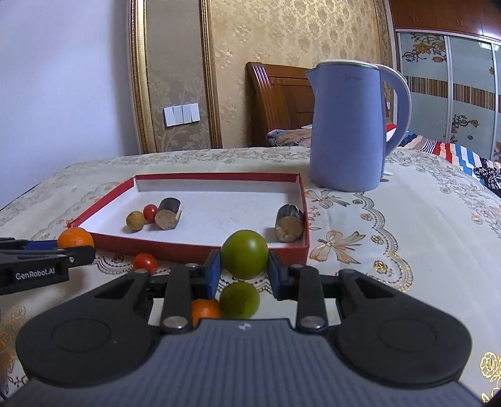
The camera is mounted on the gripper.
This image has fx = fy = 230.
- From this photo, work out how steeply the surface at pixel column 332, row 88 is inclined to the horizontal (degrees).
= 88
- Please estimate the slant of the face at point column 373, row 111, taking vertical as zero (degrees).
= 6
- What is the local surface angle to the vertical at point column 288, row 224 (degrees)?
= 8
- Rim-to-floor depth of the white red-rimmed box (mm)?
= 32
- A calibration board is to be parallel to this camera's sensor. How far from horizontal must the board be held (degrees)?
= 62
